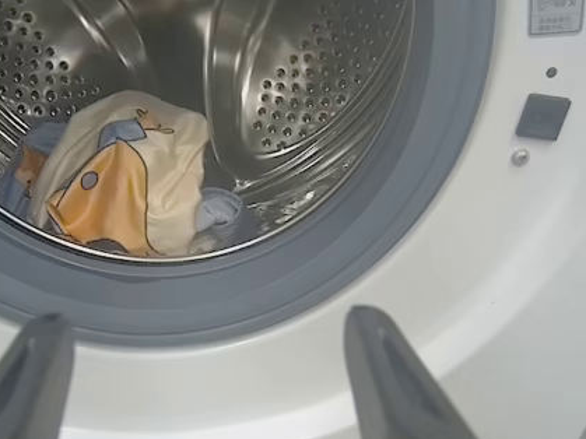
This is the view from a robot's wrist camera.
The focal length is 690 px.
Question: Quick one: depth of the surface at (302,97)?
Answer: 618 mm

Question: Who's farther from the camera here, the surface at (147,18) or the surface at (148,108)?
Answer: the surface at (147,18)

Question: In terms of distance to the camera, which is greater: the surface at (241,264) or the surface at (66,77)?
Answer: the surface at (66,77)

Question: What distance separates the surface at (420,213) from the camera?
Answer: 347 mm

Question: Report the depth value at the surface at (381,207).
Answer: 343 mm

